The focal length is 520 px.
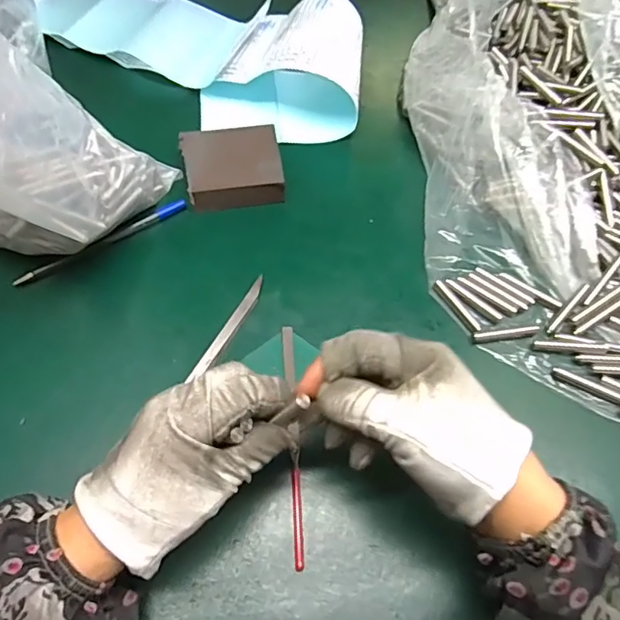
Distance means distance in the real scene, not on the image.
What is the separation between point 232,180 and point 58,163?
0.139m

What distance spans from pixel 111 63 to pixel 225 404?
0.440 m

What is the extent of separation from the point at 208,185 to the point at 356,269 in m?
0.138

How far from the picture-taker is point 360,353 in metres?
0.250

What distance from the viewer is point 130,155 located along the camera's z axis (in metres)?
0.404

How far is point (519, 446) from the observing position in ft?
0.746

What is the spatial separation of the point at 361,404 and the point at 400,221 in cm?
22.6

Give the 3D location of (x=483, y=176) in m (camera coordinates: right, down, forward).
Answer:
(0.144, -0.110, 0.433)

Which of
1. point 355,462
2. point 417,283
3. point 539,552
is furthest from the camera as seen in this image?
point 417,283

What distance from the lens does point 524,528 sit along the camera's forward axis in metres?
0.226

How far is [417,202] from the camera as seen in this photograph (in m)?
0.438

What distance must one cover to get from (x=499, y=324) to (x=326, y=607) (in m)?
0.222

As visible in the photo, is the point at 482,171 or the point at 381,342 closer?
the point at 381,342

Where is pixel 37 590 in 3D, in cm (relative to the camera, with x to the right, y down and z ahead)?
(-12.2, 12.5, 22.7)

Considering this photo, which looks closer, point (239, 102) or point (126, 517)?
point (126, 517)

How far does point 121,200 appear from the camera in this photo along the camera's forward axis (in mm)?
382

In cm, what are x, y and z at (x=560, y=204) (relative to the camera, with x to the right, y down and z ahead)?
(19.1, -8.0, 39.7)

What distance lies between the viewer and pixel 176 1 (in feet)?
1.805

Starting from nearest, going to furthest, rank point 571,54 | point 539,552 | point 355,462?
point 539,552 → point 355,462 → point 571,54

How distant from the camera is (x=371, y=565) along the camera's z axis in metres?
0.296

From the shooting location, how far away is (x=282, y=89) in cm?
50.2

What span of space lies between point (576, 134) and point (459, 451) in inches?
12.81

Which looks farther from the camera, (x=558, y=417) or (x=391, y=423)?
(x=558, y=417)
